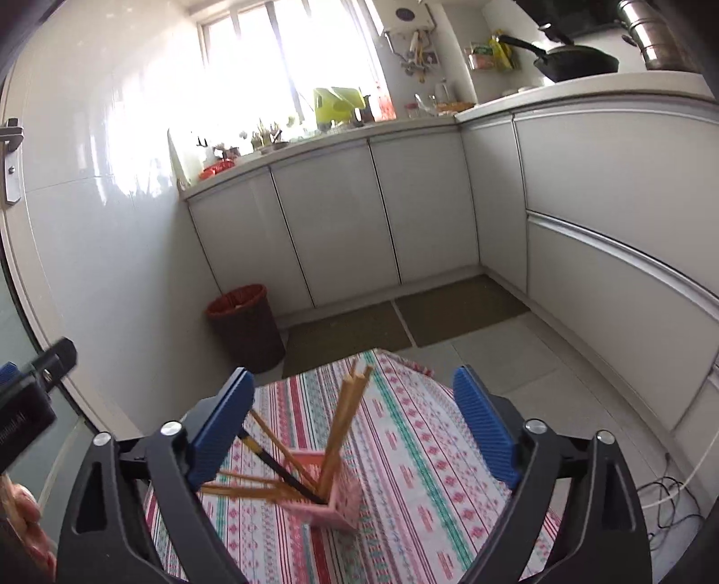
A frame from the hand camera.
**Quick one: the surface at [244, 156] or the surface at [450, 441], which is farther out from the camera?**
surface at [244, 156]

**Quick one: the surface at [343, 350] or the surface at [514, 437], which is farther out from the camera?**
surface at [343, 350]

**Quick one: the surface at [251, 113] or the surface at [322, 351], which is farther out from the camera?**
surface at [251, 113]

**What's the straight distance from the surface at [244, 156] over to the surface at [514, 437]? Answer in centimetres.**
149.4

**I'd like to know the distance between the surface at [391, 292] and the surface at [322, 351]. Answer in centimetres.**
42.5

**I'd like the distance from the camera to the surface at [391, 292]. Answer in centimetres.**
127.7

